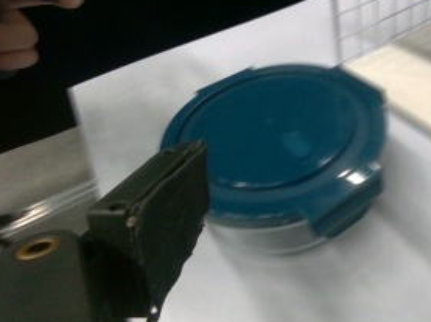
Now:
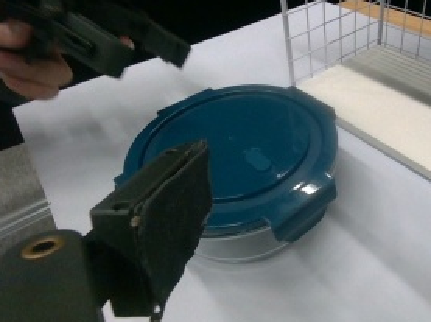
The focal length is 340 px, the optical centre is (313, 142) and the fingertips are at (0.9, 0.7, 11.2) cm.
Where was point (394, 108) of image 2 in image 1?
out of view
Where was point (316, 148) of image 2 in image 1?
[363, 134]
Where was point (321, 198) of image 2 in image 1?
[364, 193]
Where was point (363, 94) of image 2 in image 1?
[417, 75]
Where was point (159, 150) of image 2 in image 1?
[195, 131]
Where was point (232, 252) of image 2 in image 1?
[269, 244]
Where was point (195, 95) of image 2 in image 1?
[234, 75]
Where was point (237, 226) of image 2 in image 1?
[272, 218]
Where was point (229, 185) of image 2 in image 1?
[267, 172]
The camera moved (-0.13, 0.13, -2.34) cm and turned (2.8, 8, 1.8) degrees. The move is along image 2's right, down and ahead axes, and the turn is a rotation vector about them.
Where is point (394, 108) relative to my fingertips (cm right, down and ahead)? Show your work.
In image 1: out of view, so can't triangulate
Depth ~ 34.8 cm
Right of the camera = (x - centre x) * depth / focal length = (394 - 313) * 34.8 / 340 = 8.3 cm
Down from the camera = (y - centre y) * depth / focal length = (108 - 142) * 34.8 / 340 = -3.5 cm
Offset = (right, down, depth) - fingertips = (8.3, -3.5, 34.8) - (0.9, 0.7, 11.2) = (7.4, -4.2, 23.6) cm
Is that point where the fingertips would close? no
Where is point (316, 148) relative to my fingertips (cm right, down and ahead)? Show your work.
In image 1: (363, 134)
Lens distortion: small
With the camera's turn undone = (363, 134) rotated by (-2.8, -8, -1.8) degrees = (315, 150)
Parallax in y = 150 - 148 = 2 px, too small to triangulate
Depth ~ 22.7 cm
Right of the camera = (x - centre x) * depth / focal length = (316 - 313) * 22.7 / 340 = 0.2 cm
Down from the camera = (y - centre y) * depth / focal length = (148 - 142) * 22.7 / 340 = 0.4 cm
Offset = (right, down, depth) - fingertips = (0.2, 0.4, 22.7) - (0.9, 0.7, 11.2) = (-0.7, -0.3, 11.5) cm
Is that point where the fingertips would close? no
